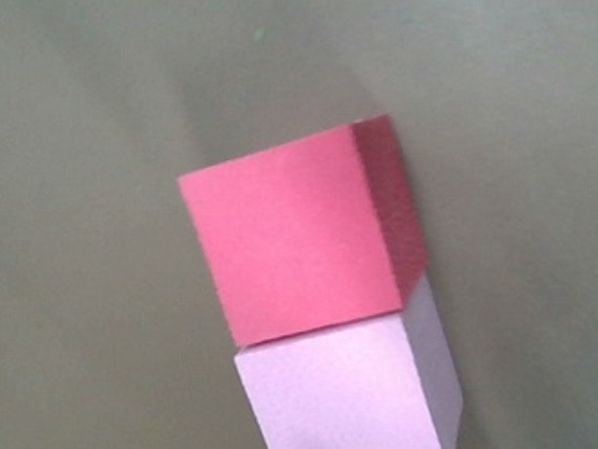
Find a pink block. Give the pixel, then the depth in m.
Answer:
(351, 408), 0.226 m

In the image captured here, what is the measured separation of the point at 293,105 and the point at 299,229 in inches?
2.82

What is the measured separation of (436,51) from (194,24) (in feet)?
0.305

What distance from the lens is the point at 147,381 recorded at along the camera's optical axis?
0.321 m

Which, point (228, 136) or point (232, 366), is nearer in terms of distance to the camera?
point (228, 136)

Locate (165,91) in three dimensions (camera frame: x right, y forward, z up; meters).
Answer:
(-0.051, 0.289, 0.052)

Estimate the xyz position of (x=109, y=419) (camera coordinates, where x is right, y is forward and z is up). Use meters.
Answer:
(-0.088, 0.332, -0.092)

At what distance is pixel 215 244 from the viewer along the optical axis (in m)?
0.230

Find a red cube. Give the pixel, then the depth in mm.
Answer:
(291, 231), 222 mm

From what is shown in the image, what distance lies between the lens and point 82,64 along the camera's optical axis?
0.974 feet

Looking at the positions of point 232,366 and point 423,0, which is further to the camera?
point 232,366

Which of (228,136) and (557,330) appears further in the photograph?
(228,136)

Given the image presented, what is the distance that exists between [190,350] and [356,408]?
4.28 inches

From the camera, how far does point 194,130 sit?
289 millimetres

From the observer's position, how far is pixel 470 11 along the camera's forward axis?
25.0 centimetres

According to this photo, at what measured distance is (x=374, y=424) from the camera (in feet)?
0.737

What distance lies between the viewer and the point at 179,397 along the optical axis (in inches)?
12.53

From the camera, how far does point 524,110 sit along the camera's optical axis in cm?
25.0

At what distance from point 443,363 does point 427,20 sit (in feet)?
0.413
